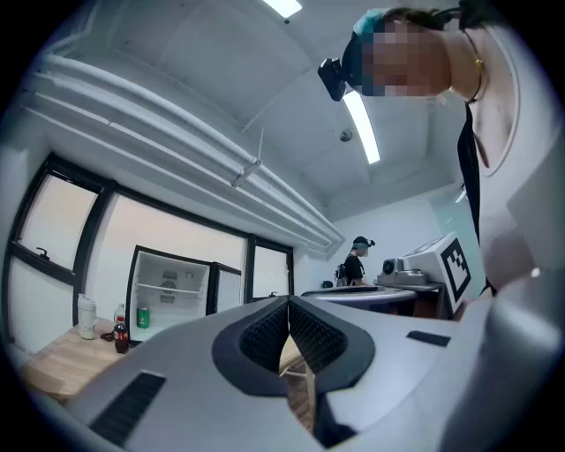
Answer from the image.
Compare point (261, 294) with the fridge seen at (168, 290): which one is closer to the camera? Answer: fridge seen at (168, 290)
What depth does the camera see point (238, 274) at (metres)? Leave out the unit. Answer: 0.957
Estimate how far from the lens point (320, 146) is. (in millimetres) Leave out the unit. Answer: 2038
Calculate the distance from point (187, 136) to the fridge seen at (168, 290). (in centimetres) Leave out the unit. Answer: 106.4
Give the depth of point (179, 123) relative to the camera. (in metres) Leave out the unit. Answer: 0.582
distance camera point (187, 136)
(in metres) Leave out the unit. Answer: 0.739
